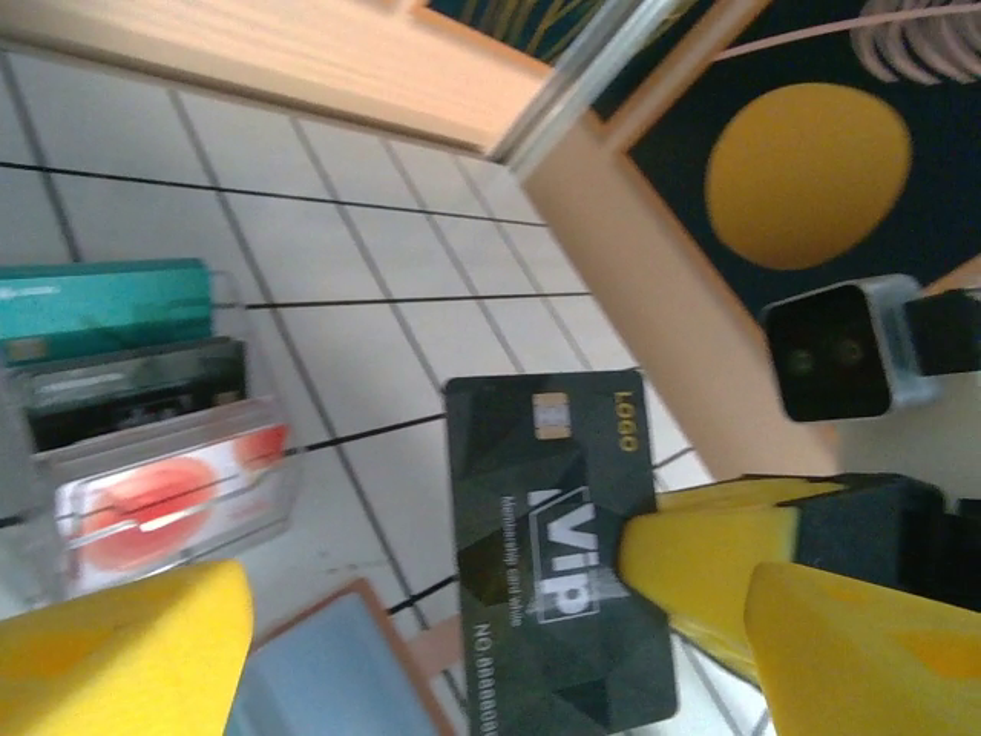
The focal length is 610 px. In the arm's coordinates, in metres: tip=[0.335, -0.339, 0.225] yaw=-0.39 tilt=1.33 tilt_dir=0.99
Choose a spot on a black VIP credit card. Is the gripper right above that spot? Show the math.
Black VIP credit card: at (552, 506)
Going straight down, the gripper lands: below the picture
Error right in the picture ≈ 0.030 m
Error up in the picture ≈ 0.037 m
Picture right, in the arm's axes = (cos(yaw), sin(yaw)) = (cos(-0.39), sin(-0.39)) = (0.925, -0.380)
Picture up, in the arm's axes = (-sin(yaw), cos(yaw)) = (0.380, 0.925)
Move = error right × picture right + error up × picture up = 0.030 × (0.925, -0.380) + 0.037 × (0.380, 0.925) = (0.042, 0.023) m
New position = tip + move = (0.335, -0.339) + (0.042, 0.023) = (0.377, -0.316) m
Distance to move = √(0.042² + 0.023²) = 0.048 m
Lined up (within 0.02 m)? 0.048 ≥ 0.02, so no
